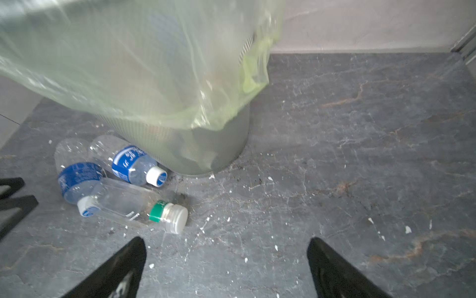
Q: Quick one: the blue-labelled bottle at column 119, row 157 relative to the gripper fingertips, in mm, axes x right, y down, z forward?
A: (-192, -35, 206)
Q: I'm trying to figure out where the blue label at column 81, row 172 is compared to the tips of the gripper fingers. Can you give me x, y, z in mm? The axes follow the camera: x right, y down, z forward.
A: (-270, -10, 217)
